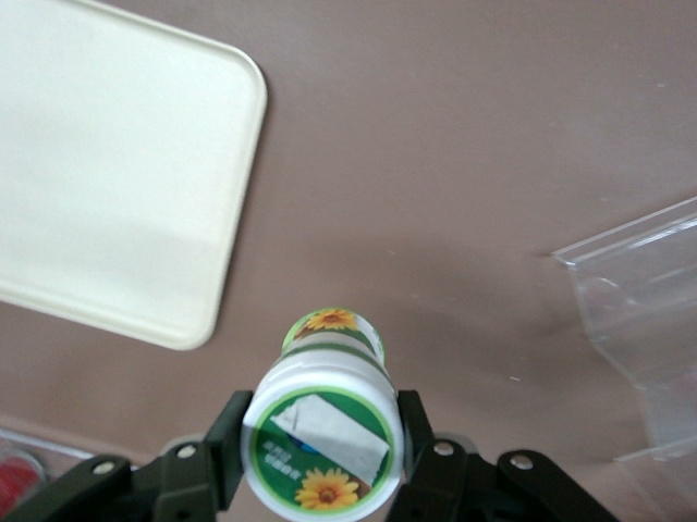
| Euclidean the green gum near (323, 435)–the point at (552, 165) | 31 centimetres |
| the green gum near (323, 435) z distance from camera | 13 centimetres |
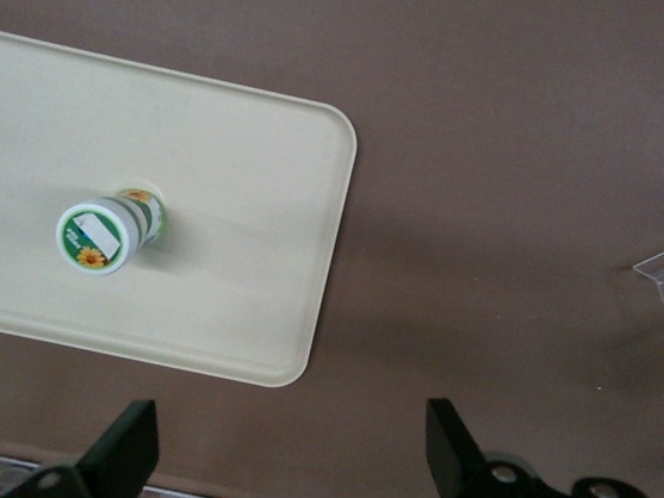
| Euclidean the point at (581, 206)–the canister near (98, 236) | 40 centimetres |
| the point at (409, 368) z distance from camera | 45 centimetres |
